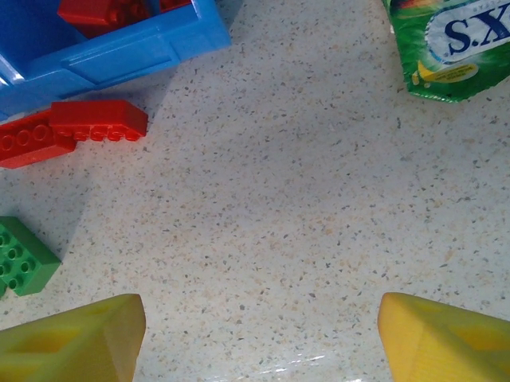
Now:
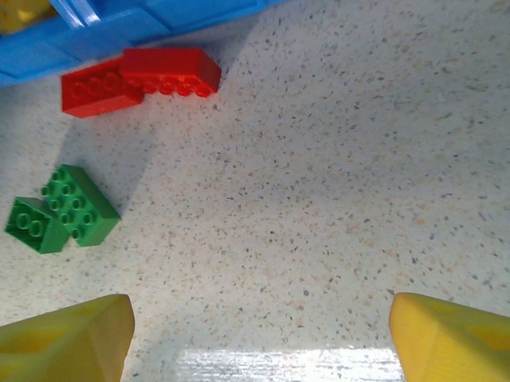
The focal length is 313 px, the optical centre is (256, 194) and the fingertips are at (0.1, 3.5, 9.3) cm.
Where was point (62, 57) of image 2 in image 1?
out of view
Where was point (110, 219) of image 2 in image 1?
[50, 264]
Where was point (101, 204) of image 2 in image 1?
[39, 250]
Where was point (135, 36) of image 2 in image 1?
[62, 90]
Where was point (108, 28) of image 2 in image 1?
[34, 85]
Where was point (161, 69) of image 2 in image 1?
[89, 119]
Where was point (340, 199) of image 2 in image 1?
[262, 220]
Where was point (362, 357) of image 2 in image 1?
[296, 357]
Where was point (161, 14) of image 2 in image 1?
[84, 72]
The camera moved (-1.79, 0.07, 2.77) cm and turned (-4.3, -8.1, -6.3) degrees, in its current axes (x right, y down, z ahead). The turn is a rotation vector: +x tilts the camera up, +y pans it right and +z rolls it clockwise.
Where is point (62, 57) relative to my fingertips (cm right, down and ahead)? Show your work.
Match in image 1: out of view, so can't triangulate
Estimated depth ≈ 23.0 cm
Right of the camera ≈ -14.4 cm
Down from the camera ≈ -10.2 cm
From the fingertips = (right, down, depth) - fingertips = (-14.4, -10.2, 23.0) - (0.1, 3.5, 9.3) = (-14.5, -13.7, 13.7) cm
If I closed now, would that point be between the fingertips? no
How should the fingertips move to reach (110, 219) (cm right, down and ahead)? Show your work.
Match in image 1: (50, 264)
Lens distortion: small
Corrected for the turn = (50, 264) rotated by (4.3, 8.1, 6.3) degrees = (106, 217)
Shift in x = 106 - 110 = -4 px, too small to triangulate
Estimated depth ≈ 23.9 cm
Right of the camera = (x - centre x) × depth / focal length = (110 - 256) × 23.9 / 313 = -11.1 cm
Down from the camera = (y - centre y) × depth / focal length = (219 - 194) × 23.9 / 313 = 1.9 cm
From the fingertips = (right, down, depth) - fingertips = (-11.1, 1.9, 23.9) - (0.1, 3.5, 9.3) = (-11.2, -1.6, 14.6) cm
If I closed now, would that point be between the fingertips? no
